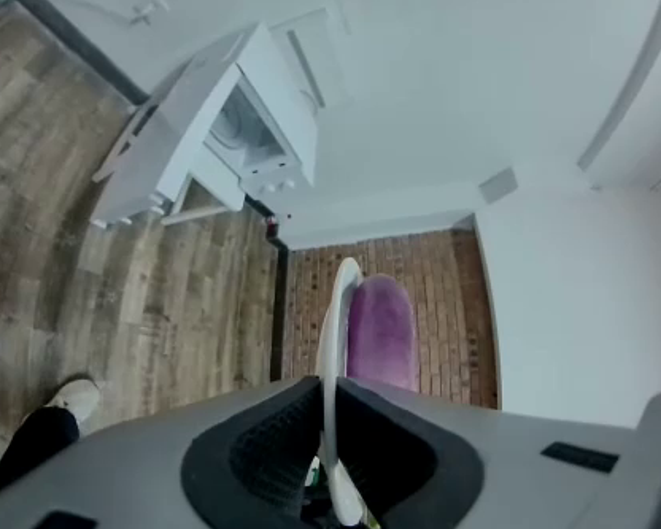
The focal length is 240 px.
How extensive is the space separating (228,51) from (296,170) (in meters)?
0.387

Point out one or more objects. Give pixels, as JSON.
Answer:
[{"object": "plate", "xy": [336, 335]}, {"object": "eggplant", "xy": [382, 335]}]

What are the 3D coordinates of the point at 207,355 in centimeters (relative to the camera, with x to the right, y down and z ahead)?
(-61.5, 45.9, 108.0)

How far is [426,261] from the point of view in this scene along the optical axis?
1500mm

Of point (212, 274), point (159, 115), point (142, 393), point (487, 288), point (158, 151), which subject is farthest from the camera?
point (487, 288)

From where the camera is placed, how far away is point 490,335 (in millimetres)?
1247

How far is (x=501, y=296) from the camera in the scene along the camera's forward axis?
3.833 feet

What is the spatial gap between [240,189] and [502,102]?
112.5 cm

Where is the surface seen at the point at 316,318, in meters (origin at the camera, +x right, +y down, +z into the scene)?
(-0.091, 0.369, 1.605)

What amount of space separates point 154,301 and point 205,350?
37.7 cm

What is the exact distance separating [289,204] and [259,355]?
101.5 centimetres

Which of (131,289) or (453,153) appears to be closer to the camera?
(131,289)

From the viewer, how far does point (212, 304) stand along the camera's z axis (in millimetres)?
1157

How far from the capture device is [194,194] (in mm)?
1047

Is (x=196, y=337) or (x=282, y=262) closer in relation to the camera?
(x=196, y=337)

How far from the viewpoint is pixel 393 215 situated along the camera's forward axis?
56.08 inches

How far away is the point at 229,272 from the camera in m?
1.315

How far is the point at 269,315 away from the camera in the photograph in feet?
5.440
